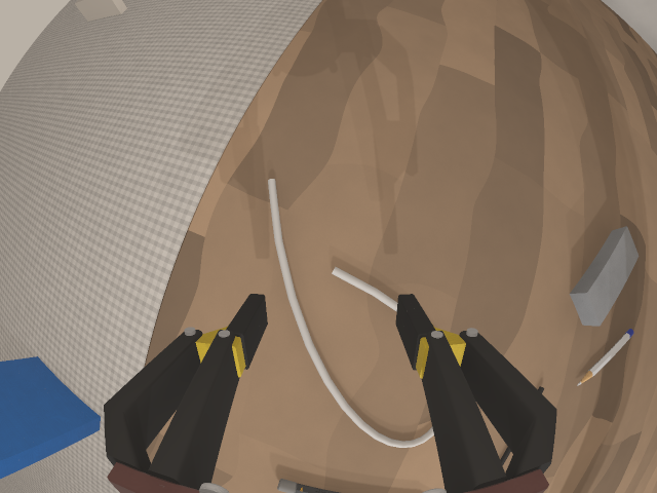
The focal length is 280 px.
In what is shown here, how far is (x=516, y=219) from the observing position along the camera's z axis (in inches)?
6.91

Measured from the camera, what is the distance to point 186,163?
1.055 metres

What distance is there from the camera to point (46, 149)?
1.101m

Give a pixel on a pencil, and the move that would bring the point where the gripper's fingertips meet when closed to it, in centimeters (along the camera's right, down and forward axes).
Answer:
[607,356], offset (24.3, 6.4, 0.9)

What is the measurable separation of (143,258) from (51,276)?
688 millimetres

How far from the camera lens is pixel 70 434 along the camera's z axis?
644 mm

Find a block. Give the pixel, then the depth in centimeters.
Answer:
(605, 277), 14.8 centimeters

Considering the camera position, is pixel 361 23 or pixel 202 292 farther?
pixel 361 23

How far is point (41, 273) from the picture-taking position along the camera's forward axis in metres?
0.975

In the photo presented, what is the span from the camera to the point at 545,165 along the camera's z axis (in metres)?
0.183

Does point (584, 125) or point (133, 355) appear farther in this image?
point (133, 355)

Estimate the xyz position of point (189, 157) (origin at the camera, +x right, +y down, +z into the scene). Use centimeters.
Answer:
(-58.4, -37.3, 106.0)

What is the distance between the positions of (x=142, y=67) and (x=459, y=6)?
1731mm

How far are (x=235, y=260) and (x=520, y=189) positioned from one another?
0.211 m

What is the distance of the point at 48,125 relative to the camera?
1134 millimetres

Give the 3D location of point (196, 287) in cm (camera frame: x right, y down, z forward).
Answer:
(-8.5, 2.6, 16.8)

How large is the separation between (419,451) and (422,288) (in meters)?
0.113

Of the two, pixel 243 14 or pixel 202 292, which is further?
pixel 243 14

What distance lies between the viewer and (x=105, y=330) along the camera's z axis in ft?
3.080
